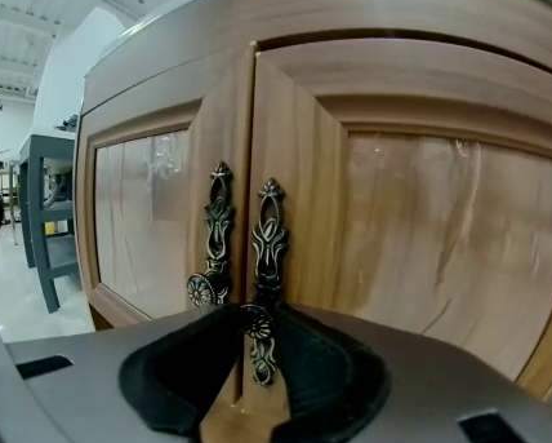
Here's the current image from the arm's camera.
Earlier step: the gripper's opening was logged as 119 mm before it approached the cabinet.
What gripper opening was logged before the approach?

The logged gripper opening was 119 mm.

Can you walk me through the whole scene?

A wooden cabinet with two panelled doors fills most of the view, each door fitted with a decorative dark metal plate and a round knob. Black gripper fingers reach in from the bottom, around the knob on the right-hand door. Off to the left there is a bright room with a grey table or workbench and a pale floor.

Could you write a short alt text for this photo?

A black two-fingered gripper closes around a knob on a wooden cabinet with ornate metal handles.

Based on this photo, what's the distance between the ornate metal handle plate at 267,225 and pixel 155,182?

around 4.1 in

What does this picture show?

It shows a gripper with black fingers at the knob of a wooden cabinet door, seen through a wide-angle camera.

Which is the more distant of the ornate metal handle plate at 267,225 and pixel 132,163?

pixel 132,163

